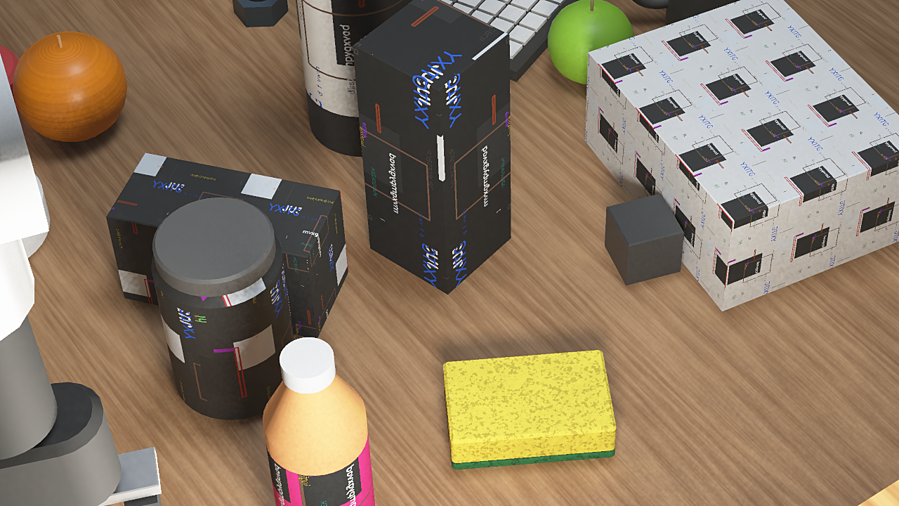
Operator: How long would a straight line from the sponge at pixel (529, 410) to pixel (15, 91) be?
Robot: 0.5m
Operator: depth of pixel (188, 353)
Robot: 1.2m
Operator: Give me the depth of the jar at pixel (222, 305).
Robot: 1.1m
Operator: From this vantage point, how far off is the box at pixel (435, 140)?
Robot: 1.2m
